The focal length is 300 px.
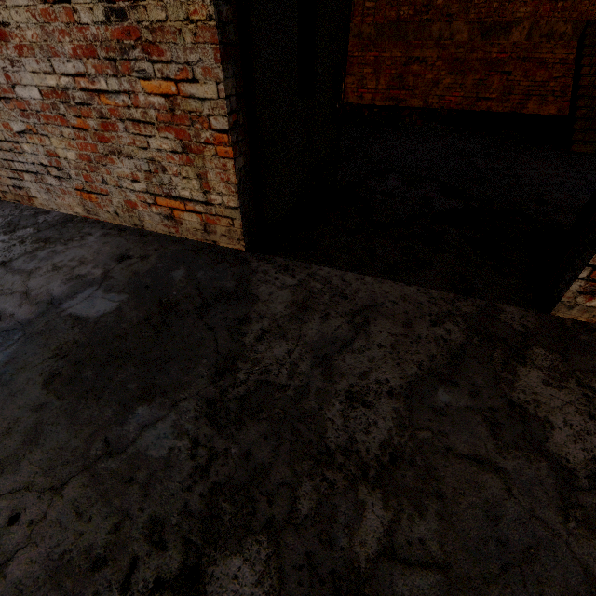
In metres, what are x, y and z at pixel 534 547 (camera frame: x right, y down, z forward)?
(0.89, 0.94, 1.12)

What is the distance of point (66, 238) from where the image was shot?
2885 mm

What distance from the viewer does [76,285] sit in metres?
2.33

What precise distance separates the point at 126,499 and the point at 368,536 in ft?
3.26

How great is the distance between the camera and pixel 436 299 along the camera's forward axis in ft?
7.26

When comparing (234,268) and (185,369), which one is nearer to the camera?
(185,369)

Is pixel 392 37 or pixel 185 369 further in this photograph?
pixel 392 37

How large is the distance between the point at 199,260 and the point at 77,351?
3.70 feet

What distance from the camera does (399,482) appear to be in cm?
129

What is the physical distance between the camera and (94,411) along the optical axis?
1537mm

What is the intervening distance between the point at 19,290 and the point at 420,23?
8946mm

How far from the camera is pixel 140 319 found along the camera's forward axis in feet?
6.70

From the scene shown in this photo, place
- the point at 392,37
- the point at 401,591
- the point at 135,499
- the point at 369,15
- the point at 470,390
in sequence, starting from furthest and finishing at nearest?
1. the point at 369,15
2. the point at 392,37
3. the point at 470,390
4. the point at 135,499
5. the point at 401,591

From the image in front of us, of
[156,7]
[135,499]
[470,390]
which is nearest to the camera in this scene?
[135,499]

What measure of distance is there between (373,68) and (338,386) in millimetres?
10263

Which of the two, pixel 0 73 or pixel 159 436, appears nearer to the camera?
pixel 159 436

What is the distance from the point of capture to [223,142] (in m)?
2.17

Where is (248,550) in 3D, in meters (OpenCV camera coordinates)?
(-0.19, 0.95, 1.12)

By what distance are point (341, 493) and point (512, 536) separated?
66 cm

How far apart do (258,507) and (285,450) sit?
0.25m

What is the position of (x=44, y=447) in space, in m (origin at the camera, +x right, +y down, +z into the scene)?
(-1.19, 0.70, 1.40)

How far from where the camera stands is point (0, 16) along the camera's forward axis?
7.12 feet

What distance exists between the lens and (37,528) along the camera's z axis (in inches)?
45.9
